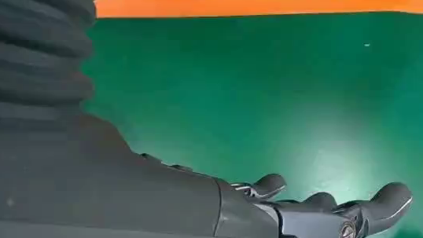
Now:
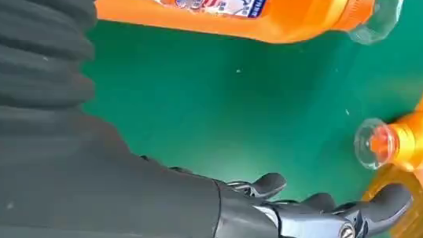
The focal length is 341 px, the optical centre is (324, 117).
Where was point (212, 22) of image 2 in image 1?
[360, 0]
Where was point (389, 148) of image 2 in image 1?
out of view
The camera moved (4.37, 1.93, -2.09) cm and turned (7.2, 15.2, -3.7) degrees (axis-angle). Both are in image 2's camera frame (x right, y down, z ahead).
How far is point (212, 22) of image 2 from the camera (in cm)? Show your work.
Match in image 1: (360, 0)
Lens distortion: small
Corrected for the turn = (360, 0) rotated by (-7.2, -15.2, 3.7) degrees = (275, 45)
Parallax in x = 275 - 212 = 63 px
Pixels from centre = 275 - 324 = -49 px
Depth = (focal length × move right - pixels from centre × move ahead) / parallax = (341 × 4.37 - (-49) × (-2.09)) / 63 = (1490.17 - 102.41) / 63 = 1387.76 / 63 = 22.0 cm
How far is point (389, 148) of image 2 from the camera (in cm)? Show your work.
Match in image 1: out of view, so can't triangulate
Depth ≈ 44.4 cm
